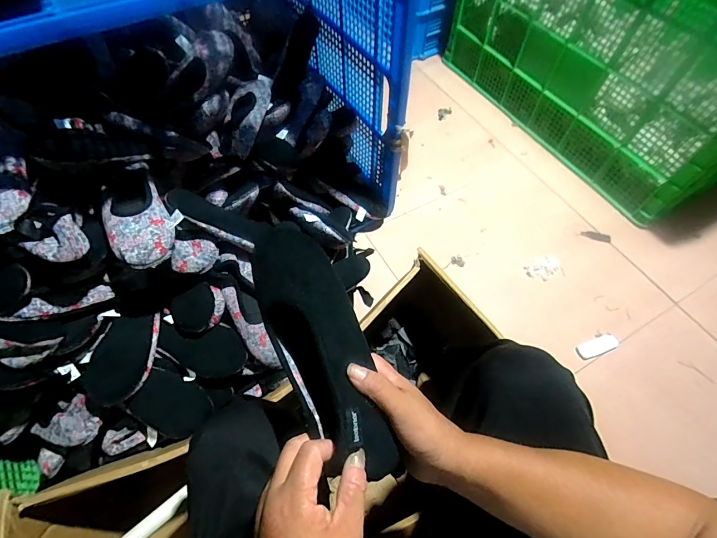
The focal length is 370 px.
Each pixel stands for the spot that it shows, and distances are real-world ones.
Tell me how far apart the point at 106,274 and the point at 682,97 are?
1.410 meters

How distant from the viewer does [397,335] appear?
2.594 feet

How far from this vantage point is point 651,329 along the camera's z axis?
90.7 cm

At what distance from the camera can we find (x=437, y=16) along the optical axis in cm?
153.0

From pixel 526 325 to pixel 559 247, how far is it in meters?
0.269

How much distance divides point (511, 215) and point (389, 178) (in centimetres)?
40.8

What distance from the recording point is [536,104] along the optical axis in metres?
1.300

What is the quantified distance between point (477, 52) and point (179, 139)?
1.289m

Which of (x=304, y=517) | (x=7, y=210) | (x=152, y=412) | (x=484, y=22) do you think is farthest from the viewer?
(x=484, y=22)

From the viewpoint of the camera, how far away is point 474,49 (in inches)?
57.42

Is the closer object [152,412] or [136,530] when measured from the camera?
[136,530]

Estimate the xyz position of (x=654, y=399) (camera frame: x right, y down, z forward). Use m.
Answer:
(0.698, 0.306, 0.862)

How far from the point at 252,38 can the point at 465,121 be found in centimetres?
80.2

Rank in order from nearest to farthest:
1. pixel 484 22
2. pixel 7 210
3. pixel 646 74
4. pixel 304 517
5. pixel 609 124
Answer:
pixel 304 517, pixel 7 210, pixel 646 74, pixel 609 124, pixel 484 22

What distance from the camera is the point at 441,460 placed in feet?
1.017

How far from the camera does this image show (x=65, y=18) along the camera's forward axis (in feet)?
1.422

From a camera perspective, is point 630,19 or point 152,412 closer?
point 152,412

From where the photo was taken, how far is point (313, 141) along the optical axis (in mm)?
946

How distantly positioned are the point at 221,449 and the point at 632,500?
1.226 feet

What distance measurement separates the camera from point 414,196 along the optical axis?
3.755 feet

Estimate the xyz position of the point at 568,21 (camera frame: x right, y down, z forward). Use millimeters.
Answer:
(648, -762, 1128)

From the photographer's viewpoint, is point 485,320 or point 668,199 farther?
point 668,199

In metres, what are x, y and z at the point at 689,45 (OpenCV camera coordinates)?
(0.845, -0.569, 0.935)
